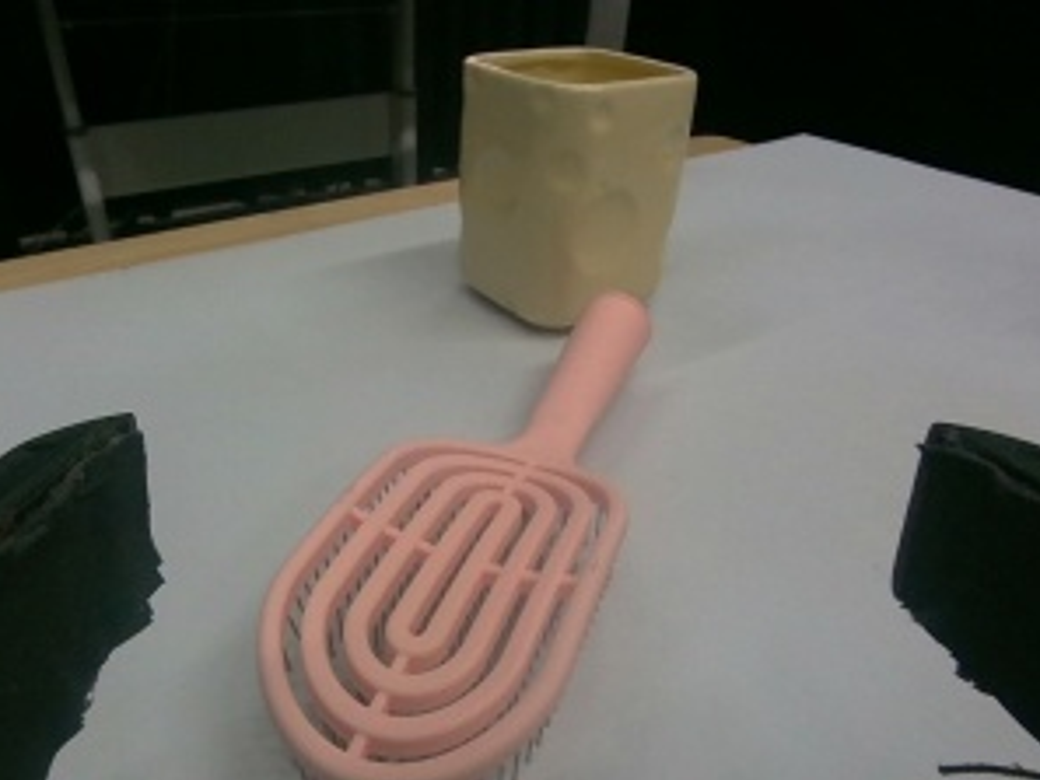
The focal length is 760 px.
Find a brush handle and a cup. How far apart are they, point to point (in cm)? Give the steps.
Brush handle: at (604, 344), depth ~ 28.9 cm
Cup: at (579, 113), depth ~ 30.0 cm
Offset across the image ~ 9.3 cm
Depth offset = 30.0 - 28.9 = 1.1 cm
Straight-line distance = sqrt(offset across the image**2 + depth offset**2) = sqrt(9.3**2 + 1.1**2) = 9.4 cm
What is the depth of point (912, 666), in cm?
20.8
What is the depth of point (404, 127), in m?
1.87
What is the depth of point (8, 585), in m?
0.07
